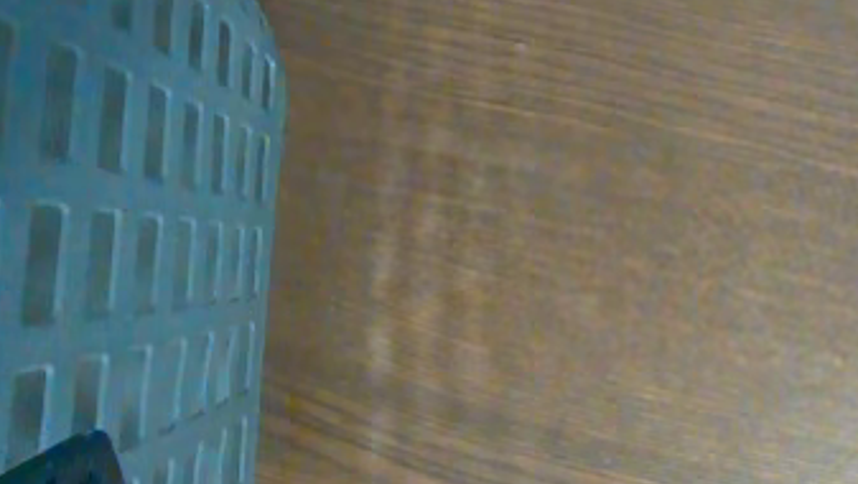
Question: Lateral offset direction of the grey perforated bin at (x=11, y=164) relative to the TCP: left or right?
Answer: left

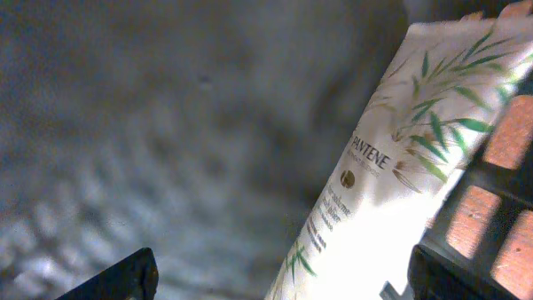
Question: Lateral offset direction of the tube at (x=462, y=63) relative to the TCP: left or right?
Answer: right

